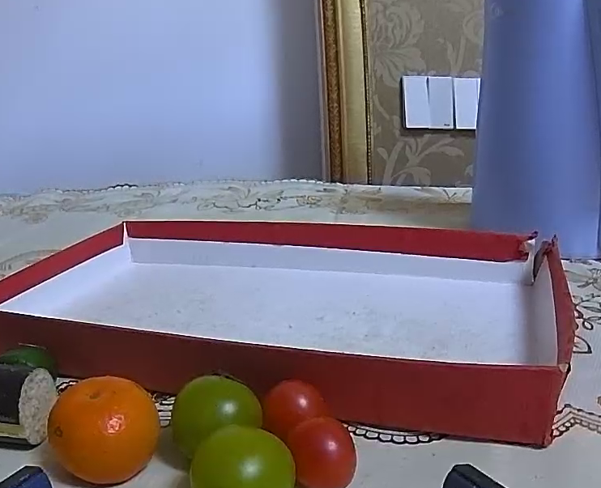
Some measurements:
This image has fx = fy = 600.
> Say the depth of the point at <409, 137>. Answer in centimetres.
102.3 cm
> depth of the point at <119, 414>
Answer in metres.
0.207 m
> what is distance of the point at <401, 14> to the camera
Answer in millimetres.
975 mm
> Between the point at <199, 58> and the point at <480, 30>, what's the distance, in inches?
19.7 in
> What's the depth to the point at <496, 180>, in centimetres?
50.0 cm
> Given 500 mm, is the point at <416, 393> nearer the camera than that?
yes
